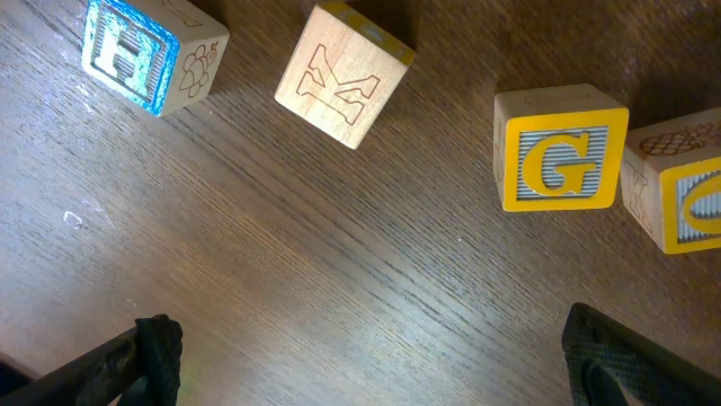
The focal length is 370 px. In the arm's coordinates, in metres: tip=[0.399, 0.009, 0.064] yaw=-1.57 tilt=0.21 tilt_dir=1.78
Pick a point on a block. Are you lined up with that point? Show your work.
Block: at (349, 63)
Where the gripper would land: (393, 205)
Gap right in the image ~ -0.012 m
Gap up in the image ~ 0.061 m
Image right, in the arm's axes = (cos(yaw), sin(yaw)) = (cos(-1.57), sin(-1.57)) = (0.001, -1.000)
Image up, in the arm's axes = (-sin(yaw), cos(yaw)) = (1.000, 0.001)
Move = gap right * image right + gap up * image up = -0.012 * (0.001, -1.000) + 0.061 * (1.000, 0.001) = (0.061, 0.012) m
Target = tip + move = (0.399, 0.009) + (0.061, 0.012) = (0.460, 0.021) m
Distance to move = sqrt(0.061**2 + 0.012**2) = 0.062 m
Lined up (within 0.02 m)? 0.062 >= 0.02, so no
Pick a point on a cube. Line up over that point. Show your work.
Cube: at (671, 156)
Where the gripper would land: (393, 205)
Gap right in the image ~ 0.081 m
Gap up in the image ~ 0.039 m
Image right, in the arm's axes = (cos(yaw), sin(yaw)) = (cos(-1.57), sin(-1.57)) = (0.001, -1.000)
Image up, in the arm's axes = (-sin(yaw), cos(yaw)) = (1.000, 0.001)
Move = gap right * image right + gap up * image up = 0.081 * (0.001, -1.000) + 0.039 * (1.000, 0.001) = (0.039, -0.081) m
Target = tip + move = (0.399, 0.009) + (0.039, -0.081) = (0.438, -0.072) m
Distance to move = sqrt(0.039**2 + (-0.081)**2) = 0.090 m
Lined up already (within 0.02 m)? 0.090 >= 0.02, so no
